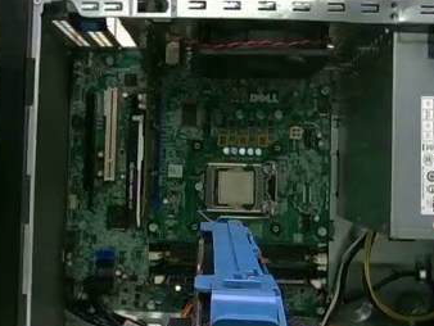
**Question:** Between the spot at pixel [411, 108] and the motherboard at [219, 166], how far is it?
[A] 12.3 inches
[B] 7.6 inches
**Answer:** [B] 7.6 inches

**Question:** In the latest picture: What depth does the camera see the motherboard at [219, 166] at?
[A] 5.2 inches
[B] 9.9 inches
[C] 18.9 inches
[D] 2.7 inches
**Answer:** [C] 18.9 inches

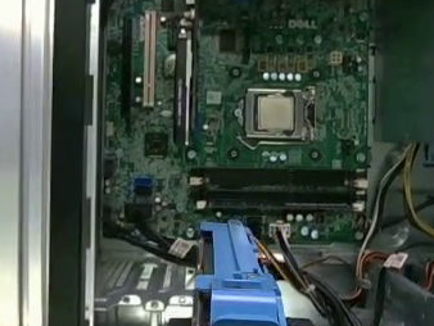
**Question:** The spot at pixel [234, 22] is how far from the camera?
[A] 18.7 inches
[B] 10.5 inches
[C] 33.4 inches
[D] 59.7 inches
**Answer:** [A] 18.7 inches

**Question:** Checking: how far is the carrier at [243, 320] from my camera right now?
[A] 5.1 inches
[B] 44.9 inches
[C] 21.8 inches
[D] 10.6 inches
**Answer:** [A] 5.1 inches

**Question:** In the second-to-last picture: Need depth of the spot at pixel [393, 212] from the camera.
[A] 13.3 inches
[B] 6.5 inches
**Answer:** [A] 13.3 inches

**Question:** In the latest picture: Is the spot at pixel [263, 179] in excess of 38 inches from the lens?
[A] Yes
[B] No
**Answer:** [B] No

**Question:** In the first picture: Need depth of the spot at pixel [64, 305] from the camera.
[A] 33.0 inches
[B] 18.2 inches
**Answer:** [B] 18.2 inches

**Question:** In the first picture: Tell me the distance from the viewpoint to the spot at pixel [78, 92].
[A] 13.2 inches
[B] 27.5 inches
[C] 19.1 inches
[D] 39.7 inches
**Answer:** [C] 19.1 inches

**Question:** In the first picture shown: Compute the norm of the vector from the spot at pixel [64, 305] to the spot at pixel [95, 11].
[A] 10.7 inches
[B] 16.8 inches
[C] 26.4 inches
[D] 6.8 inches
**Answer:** [A] 10.7 inches

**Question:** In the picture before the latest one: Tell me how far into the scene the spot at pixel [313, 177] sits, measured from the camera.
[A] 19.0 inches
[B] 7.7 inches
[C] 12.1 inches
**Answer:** [A] 19.0 inches

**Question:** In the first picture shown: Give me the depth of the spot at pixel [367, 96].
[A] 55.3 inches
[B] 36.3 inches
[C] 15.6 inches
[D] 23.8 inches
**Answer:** [C] 15.6 inches

